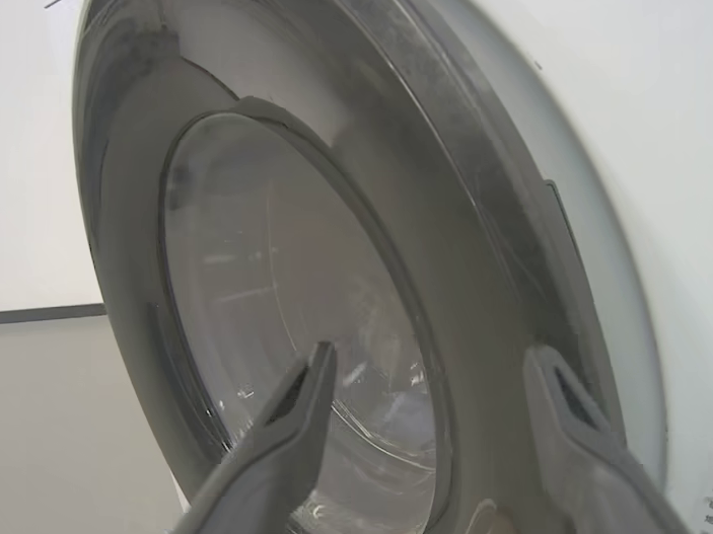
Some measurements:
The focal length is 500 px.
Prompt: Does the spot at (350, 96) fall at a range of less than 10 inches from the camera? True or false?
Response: true

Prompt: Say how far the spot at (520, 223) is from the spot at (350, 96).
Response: about 2.8 inches

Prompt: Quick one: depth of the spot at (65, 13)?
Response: about 14.7 inches

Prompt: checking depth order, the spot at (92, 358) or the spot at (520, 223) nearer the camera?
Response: the spot at (520, 223)

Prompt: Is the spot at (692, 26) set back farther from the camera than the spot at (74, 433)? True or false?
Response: false

